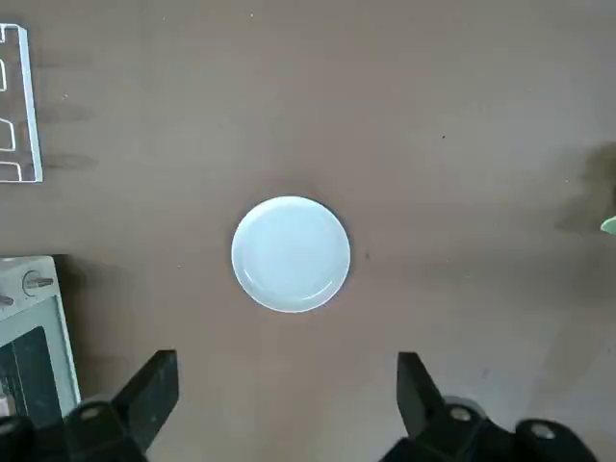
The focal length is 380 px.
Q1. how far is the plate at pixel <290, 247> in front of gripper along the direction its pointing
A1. For the fingertips to be even with the plate at pixel <290, 247>, the arm must advance 17.0 inches.

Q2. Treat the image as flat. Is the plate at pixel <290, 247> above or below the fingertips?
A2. In the image, the plate at pixel <290, 247> is above the fingertips.

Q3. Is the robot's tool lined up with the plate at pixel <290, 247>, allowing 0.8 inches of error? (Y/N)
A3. N

